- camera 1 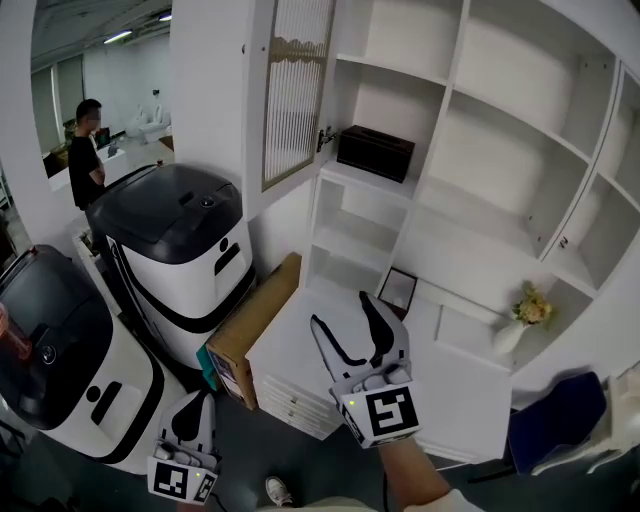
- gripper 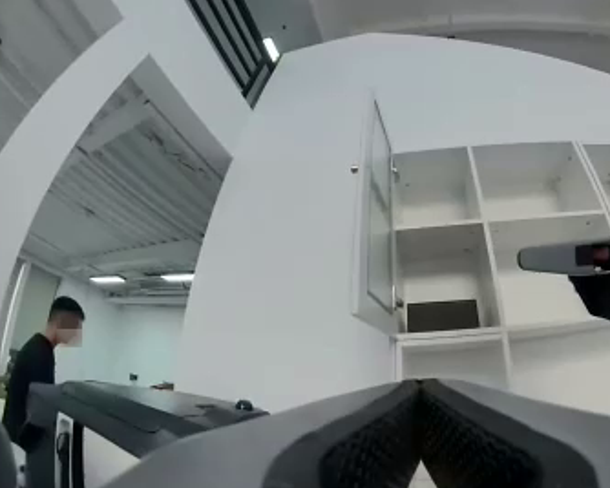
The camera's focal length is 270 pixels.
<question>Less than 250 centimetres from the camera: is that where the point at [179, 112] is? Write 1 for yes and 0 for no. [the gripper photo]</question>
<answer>1</answer>
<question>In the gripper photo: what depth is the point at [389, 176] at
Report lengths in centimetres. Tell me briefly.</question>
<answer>Close to 81.6 centimetres.</answer>
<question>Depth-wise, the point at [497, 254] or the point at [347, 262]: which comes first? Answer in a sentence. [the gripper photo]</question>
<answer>It looks like the point at [497, 254] is nearer.</answer>
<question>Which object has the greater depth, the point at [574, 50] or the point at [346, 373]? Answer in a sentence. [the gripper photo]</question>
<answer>The farther one is the point at [574, 50].</answer>
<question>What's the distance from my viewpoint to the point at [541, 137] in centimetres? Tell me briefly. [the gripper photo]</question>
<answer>Around 92.8 centimetres.</answer>
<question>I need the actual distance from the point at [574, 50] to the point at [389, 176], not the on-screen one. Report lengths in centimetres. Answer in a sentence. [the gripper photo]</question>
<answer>It's about 569.7 centimetres.</answer>
